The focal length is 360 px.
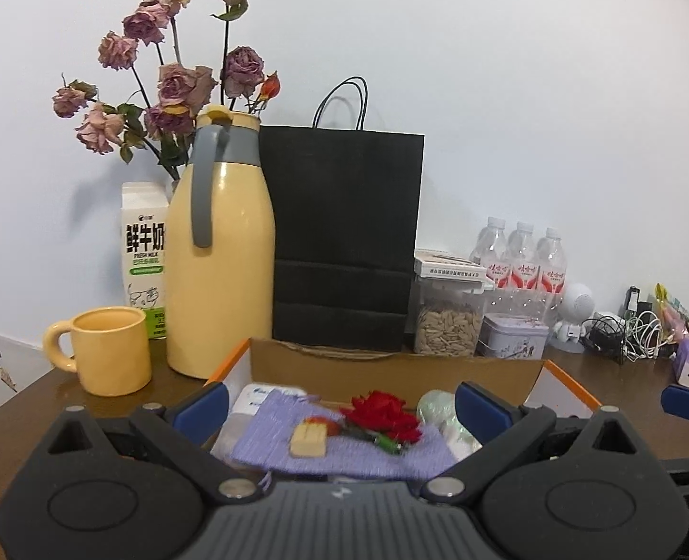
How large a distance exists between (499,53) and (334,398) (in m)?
0.678

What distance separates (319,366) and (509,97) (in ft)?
1.956

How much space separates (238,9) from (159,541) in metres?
0.458

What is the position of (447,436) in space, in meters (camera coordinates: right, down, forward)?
(0.076, 0.114, 0.233)

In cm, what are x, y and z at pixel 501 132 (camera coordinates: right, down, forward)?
(29.2, -27.8, 57.8)

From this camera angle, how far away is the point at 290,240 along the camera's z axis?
1.679ft

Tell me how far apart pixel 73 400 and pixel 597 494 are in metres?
0.423

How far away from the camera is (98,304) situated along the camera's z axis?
636 mm

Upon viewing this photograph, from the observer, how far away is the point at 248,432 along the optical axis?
0.216 metres

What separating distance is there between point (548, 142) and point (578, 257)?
242mm

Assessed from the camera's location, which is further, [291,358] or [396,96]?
[396,96]

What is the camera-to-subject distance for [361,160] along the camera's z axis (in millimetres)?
487

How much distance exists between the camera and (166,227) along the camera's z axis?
0.372m

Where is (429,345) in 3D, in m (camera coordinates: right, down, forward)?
(0.128, 0.097, 0.517)

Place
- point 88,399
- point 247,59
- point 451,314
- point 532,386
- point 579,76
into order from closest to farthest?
point 88,399, point 532,386, point 247,59, point 451,314, point 579,76

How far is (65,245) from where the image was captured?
0.612m

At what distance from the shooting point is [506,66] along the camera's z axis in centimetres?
55.0

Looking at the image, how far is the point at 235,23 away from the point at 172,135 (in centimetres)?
28.6

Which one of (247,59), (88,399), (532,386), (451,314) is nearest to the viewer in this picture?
(88,399)

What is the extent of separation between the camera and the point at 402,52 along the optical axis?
55.1cm

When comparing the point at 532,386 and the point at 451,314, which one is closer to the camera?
the point at 532,386

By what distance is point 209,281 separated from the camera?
362 millimetres

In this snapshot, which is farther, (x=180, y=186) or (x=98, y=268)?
(x=98, y=268)
